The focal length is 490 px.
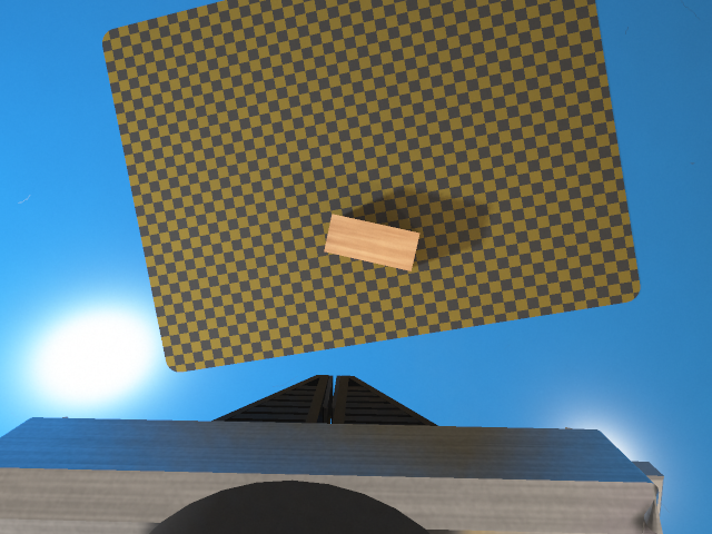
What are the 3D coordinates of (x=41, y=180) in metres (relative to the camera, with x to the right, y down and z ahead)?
(-0.276, -0.076, 0.432)

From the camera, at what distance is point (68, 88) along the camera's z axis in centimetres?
42.4

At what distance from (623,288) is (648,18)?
20.3 centimetres

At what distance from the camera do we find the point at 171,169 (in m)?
0.417

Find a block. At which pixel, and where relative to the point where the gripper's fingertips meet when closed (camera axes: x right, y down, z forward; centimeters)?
[372, 243], offset (1.8, -5.7, 20.5)

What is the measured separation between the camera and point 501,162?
38.6cm

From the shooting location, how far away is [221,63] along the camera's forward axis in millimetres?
407

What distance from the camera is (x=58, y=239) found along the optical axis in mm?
434

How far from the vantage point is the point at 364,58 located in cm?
39.3

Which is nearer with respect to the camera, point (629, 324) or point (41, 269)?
point (629, 324)

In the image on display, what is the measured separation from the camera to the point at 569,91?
0.377m

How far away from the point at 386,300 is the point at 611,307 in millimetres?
175

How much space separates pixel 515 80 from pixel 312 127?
16.3cm

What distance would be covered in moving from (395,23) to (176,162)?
0.212 m

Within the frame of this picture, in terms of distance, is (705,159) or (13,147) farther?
(13,147)

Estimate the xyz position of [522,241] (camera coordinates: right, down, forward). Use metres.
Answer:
(0.131, -0.020, 0.388)

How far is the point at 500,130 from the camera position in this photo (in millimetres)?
384
